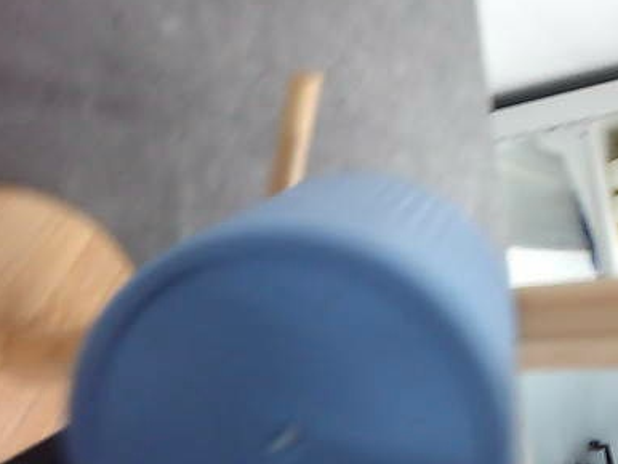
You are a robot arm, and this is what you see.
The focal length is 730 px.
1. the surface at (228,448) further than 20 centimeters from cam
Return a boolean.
false
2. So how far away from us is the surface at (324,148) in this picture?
~56.8 centimeters
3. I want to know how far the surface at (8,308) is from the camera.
~32.0 centimeters
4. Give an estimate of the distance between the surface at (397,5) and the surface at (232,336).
~68.4 centimeters
